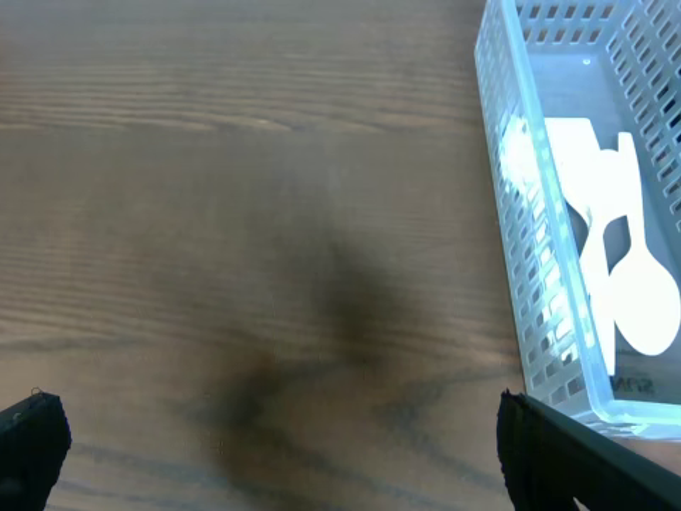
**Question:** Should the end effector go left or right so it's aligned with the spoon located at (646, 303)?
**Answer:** Right

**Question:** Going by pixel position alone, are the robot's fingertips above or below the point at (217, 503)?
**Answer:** Above

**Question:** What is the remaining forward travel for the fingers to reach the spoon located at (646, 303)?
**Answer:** 16.2 centimetres

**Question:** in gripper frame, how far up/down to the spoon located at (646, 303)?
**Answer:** Down 7.2 centimetres

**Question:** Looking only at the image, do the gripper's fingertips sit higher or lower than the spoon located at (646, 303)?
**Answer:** Lower

